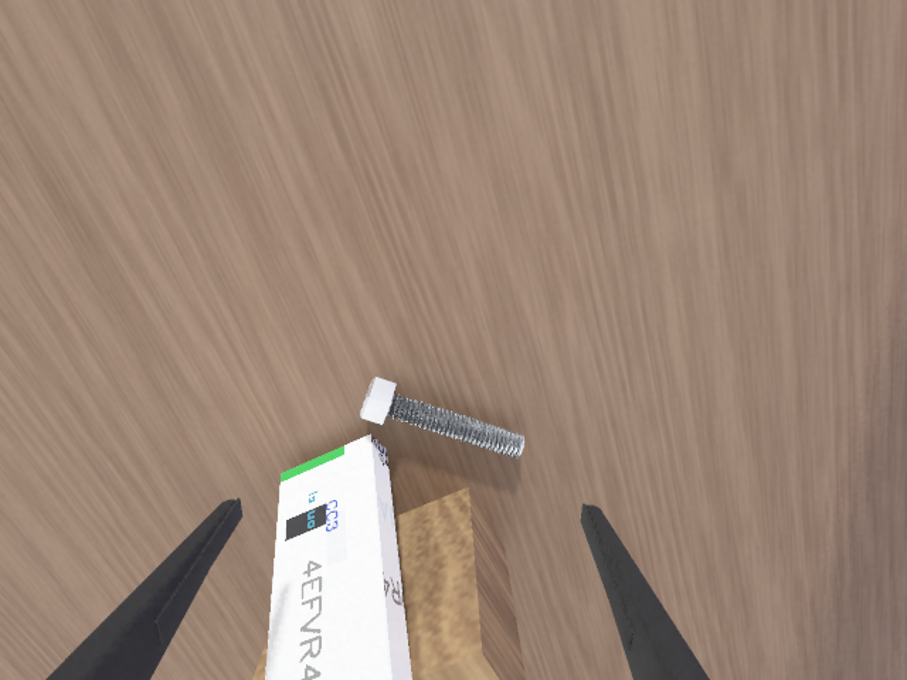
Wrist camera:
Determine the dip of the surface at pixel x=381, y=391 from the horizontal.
60 deg.
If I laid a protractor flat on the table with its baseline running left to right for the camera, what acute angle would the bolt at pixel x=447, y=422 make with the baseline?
21 deg.
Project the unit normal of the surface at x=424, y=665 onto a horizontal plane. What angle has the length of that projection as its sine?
90 deg.
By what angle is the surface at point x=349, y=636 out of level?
67 deg.
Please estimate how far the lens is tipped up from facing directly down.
21 deg.
